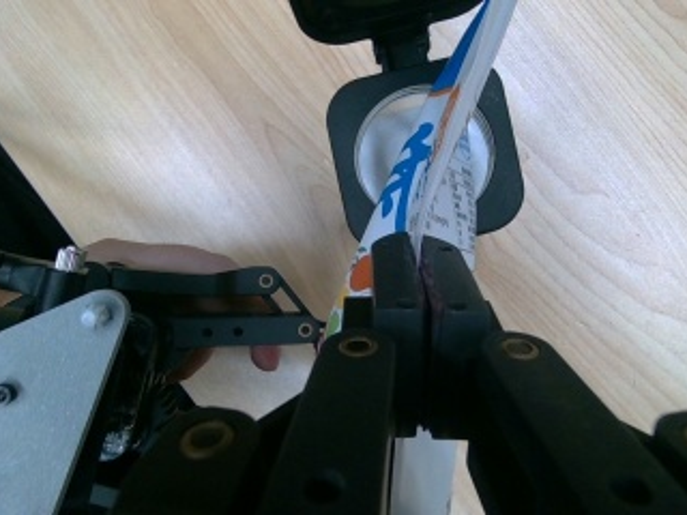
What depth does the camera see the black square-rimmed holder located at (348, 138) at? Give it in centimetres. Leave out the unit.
19.2
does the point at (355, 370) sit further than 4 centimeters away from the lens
yes
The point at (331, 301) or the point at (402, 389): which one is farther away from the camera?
point at (331, 301)
